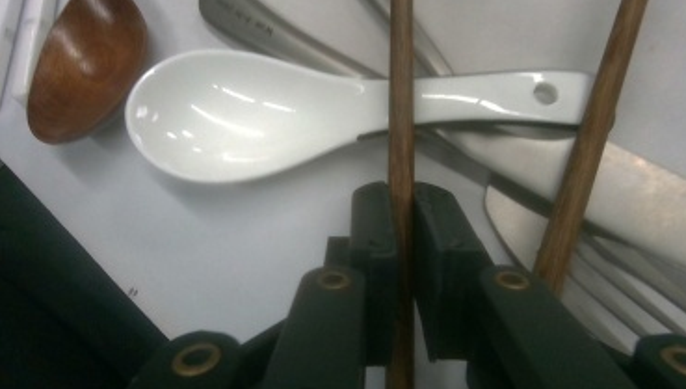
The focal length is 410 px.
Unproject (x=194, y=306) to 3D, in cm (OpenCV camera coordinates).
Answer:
(-4.4, 3.3, 12.2)

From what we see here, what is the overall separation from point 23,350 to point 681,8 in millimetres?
235

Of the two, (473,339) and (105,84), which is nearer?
(473,339)

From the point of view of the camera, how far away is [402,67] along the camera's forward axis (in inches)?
4.16

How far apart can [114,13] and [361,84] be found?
0.096 meters

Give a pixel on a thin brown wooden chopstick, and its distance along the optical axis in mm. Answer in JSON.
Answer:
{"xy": [400, 75], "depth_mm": 107}

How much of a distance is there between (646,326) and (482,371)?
59mm

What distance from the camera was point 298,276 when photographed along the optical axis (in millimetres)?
118

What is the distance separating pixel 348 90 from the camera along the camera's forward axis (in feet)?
0.375

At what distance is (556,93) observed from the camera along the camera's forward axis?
10.1 cm

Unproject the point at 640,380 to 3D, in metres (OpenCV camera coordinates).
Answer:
(0.040, 0.025, 0.052)

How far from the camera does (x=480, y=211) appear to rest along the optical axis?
11.2 cm

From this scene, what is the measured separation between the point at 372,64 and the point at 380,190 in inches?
2.25

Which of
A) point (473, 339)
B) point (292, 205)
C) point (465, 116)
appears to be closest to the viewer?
point (473, 339)

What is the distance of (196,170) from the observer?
12.0 cm

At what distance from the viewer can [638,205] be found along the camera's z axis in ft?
0.312

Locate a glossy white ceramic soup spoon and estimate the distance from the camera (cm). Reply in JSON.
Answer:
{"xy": [248, 116], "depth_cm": 12.4}

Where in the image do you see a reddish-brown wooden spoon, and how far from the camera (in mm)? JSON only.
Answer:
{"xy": [84, 60], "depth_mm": 137}

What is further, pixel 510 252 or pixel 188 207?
pixel 188 207

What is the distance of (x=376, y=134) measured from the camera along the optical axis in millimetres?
111
